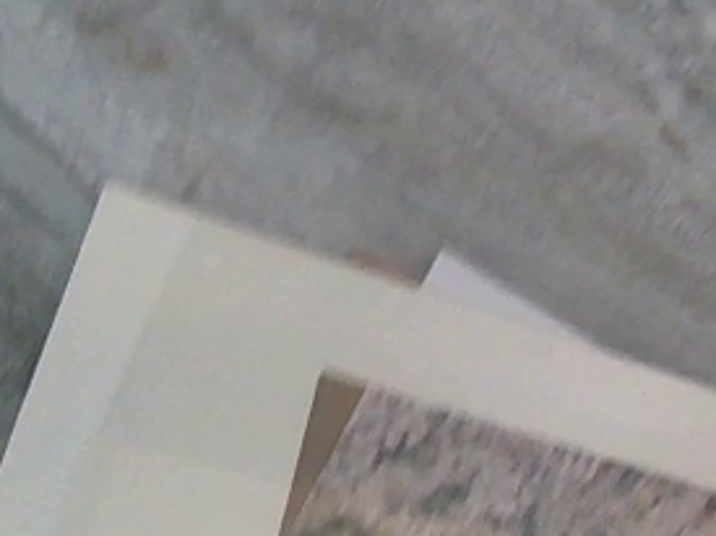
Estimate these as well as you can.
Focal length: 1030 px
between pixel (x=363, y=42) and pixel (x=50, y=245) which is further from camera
Pixel (x=363, y=42)
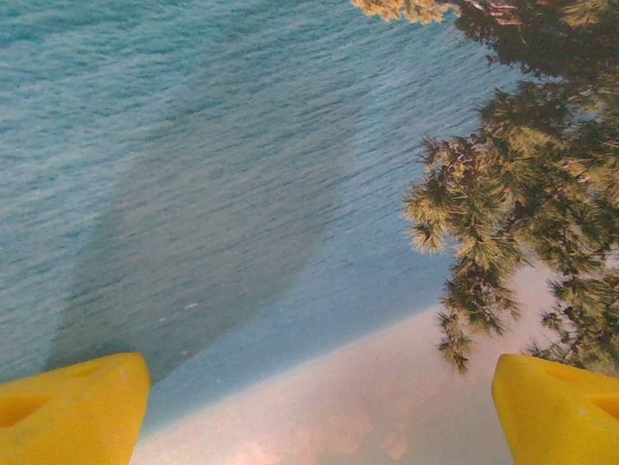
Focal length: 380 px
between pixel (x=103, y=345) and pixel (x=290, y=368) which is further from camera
Pixel (x=290, y=368)
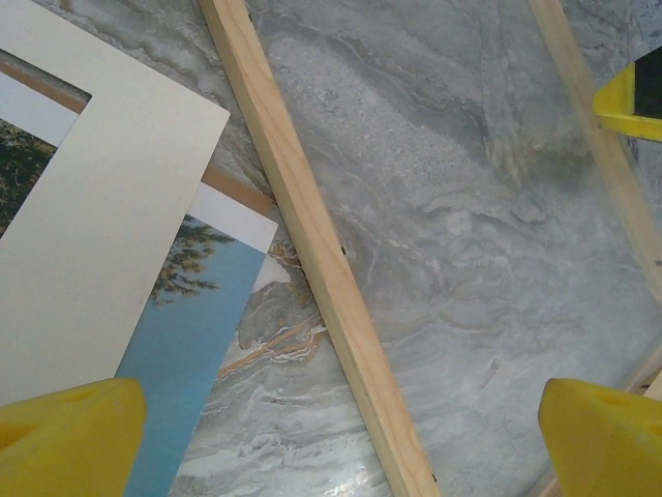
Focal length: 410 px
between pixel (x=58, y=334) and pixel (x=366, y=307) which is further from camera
Pixel (x=366, y=307)
